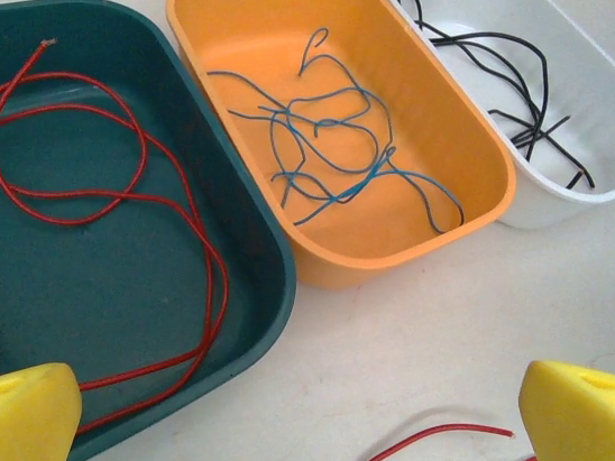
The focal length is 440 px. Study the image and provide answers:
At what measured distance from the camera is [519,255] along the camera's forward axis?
1.076 feet

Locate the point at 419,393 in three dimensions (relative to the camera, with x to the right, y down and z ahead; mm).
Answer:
(65, 95, 262)

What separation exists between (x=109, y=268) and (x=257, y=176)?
103mm

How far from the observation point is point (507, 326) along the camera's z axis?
0.297 meters

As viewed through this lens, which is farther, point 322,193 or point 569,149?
point 569,149

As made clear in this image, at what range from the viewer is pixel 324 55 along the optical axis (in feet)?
1.215

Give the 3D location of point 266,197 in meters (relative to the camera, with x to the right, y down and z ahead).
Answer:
(-0.021, -0.016, 0.222)

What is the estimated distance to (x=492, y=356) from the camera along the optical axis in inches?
11.21

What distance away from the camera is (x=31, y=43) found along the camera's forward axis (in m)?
0.260

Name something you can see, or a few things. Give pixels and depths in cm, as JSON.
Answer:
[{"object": "teal tray", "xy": [268, 233], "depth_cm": 21.7}]

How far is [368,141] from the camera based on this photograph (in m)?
0.341

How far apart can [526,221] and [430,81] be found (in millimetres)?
122

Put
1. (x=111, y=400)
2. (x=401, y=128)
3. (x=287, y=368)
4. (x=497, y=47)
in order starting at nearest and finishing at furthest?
(x=111, y=400) < (x=287, y=368) < (x=401, y=128) < (x=497, y=47)

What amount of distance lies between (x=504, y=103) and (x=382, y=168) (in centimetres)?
16.0

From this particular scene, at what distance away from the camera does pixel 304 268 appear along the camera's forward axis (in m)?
0.242

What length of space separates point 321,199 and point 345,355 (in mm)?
103

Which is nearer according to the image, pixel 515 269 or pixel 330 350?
pixel 330 350

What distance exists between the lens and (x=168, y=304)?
0.813 feet
